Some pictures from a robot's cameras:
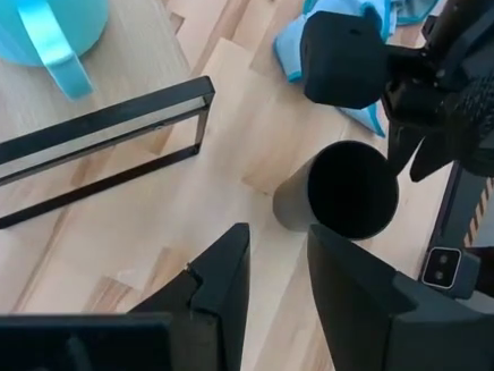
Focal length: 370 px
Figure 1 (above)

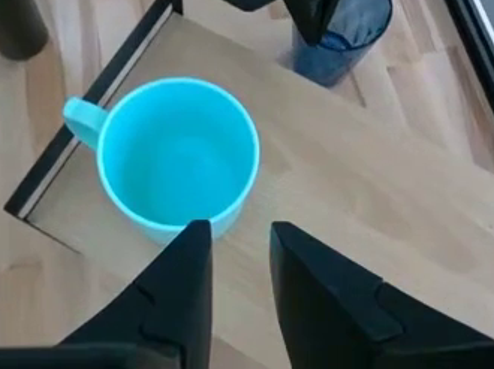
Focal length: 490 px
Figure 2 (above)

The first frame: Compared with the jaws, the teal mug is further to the left in the image.
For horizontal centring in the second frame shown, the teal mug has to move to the right.
